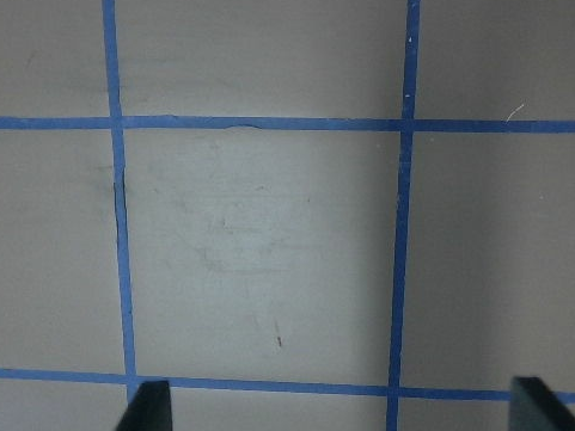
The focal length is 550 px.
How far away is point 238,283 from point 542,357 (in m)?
0.270

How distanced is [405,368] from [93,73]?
0.365 m

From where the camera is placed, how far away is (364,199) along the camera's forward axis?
0.458 m

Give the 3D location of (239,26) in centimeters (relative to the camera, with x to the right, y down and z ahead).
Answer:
(-3.8, -14.9, 43.1)

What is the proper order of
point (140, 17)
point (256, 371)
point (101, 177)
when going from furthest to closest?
point (256, 371) → point (101, 177) → point (140, 17)

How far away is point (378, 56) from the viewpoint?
0.429 meters

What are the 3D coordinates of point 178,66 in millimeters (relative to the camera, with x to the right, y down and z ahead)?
(-88, -120, 443)

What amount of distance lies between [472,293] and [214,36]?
0.988ft

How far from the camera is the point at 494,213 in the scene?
0.453 meters

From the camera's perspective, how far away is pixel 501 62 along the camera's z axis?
0.423 meters

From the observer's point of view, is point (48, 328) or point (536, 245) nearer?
point (536, 245)

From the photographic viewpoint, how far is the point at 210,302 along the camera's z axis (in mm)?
492

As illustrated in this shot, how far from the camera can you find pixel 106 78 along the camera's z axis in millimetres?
450

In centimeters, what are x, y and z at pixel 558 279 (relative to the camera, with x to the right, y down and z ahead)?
(22.7, 5.4, 46.3)

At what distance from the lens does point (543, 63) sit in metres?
0.421

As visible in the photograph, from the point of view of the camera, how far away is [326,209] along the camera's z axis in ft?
1.518

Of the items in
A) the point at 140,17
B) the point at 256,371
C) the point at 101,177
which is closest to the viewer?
the point at 140,17

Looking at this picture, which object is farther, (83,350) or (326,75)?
(83,350)

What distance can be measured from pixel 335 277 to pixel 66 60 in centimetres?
28.6

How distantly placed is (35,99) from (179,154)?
0.420 ft

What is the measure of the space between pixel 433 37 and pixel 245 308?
10.79 inches

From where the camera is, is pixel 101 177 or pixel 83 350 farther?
pixel 83 350

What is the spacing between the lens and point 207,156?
46.0 cm
